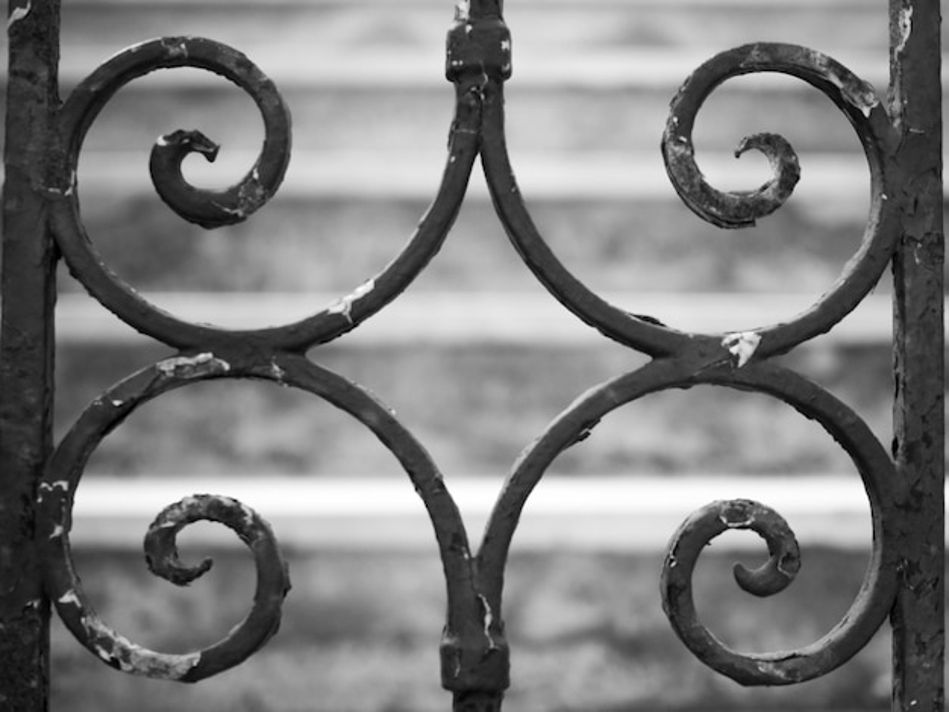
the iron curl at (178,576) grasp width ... 0.073 m
